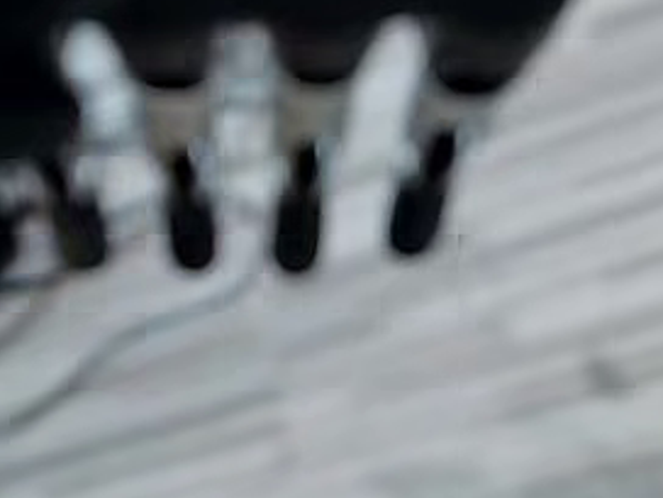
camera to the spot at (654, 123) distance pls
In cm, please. 73.9 cm.
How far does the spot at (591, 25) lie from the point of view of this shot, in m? 0.815 m.
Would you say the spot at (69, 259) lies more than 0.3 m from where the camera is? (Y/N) N.
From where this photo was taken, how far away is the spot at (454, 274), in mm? 713 mm.
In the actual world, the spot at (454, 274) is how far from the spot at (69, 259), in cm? 57.2 cm.
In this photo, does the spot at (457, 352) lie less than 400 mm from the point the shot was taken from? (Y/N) N.
